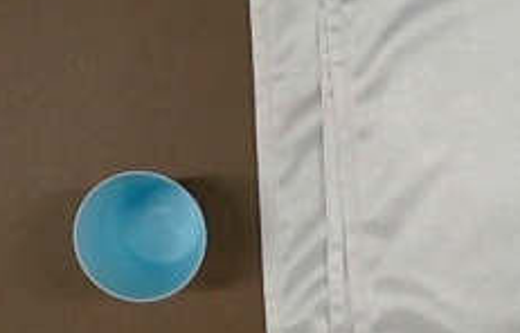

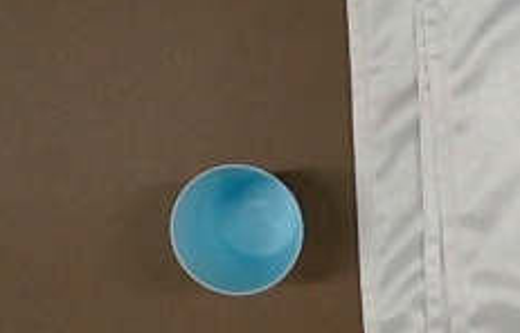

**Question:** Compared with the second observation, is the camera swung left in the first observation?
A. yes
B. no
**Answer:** B. no

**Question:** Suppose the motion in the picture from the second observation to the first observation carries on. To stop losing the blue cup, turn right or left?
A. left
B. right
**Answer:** A. left

